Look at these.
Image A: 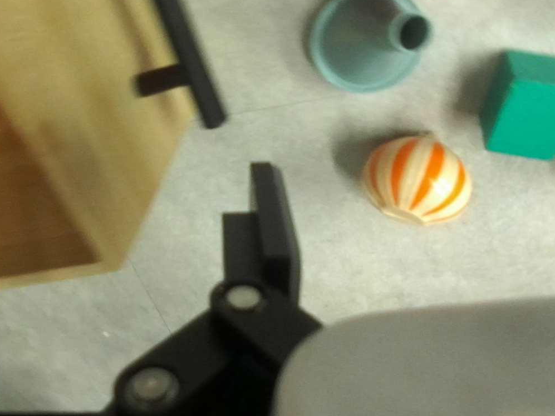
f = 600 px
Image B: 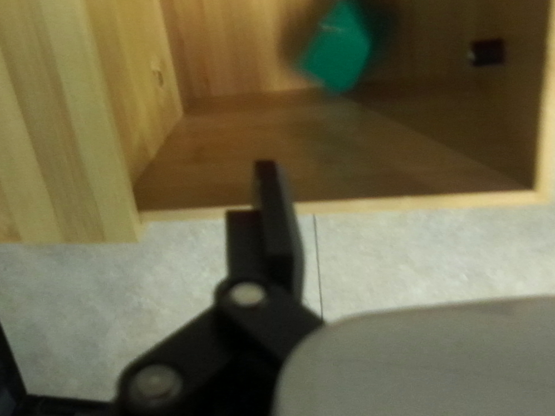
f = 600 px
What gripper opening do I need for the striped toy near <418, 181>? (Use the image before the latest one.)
5.1 centimetres
